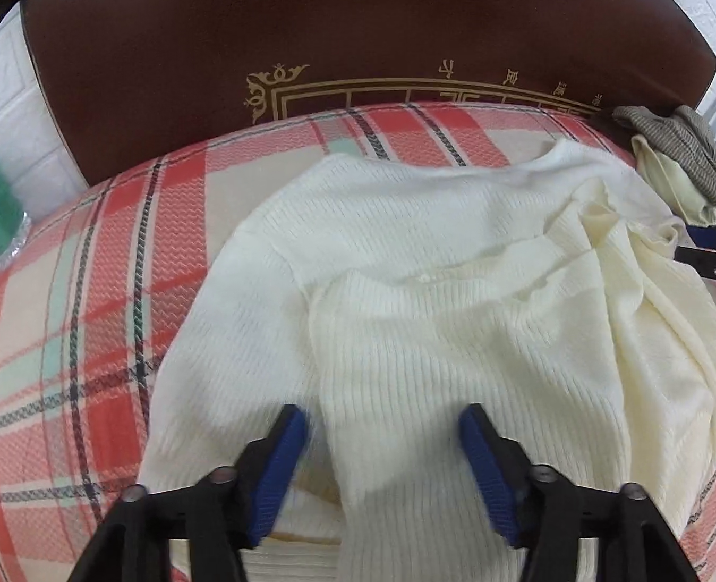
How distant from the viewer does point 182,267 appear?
5.80 inches

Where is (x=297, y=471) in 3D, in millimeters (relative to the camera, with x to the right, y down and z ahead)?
(-22, 62, 101)

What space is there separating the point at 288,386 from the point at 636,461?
0.154 metres

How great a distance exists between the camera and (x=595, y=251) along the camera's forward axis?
0.458 feet

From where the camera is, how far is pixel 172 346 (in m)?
0.122

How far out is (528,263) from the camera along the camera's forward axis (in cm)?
13.9

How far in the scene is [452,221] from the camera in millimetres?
151

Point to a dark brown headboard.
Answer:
[329,33]

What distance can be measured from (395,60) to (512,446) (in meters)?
0.262

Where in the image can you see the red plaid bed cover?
(90,294)

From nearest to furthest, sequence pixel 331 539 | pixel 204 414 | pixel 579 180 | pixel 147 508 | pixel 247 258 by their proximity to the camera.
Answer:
1. pixel 147 508
2. pixel 331 539
3. pixel 204 414
4. pixel 247 258
5. pixel 579 180

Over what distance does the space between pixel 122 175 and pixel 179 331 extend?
168mm

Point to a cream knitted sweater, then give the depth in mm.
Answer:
[435,315], 126 mm

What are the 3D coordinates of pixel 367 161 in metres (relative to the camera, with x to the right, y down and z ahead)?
(0.004, -0.072, 0.171)

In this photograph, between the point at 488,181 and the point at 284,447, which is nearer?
the point at 284,447

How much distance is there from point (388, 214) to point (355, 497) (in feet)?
0.392

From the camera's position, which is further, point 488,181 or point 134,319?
point 488,181

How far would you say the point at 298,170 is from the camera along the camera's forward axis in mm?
181

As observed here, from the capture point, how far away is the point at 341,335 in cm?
11.9

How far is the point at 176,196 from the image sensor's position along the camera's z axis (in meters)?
0.172
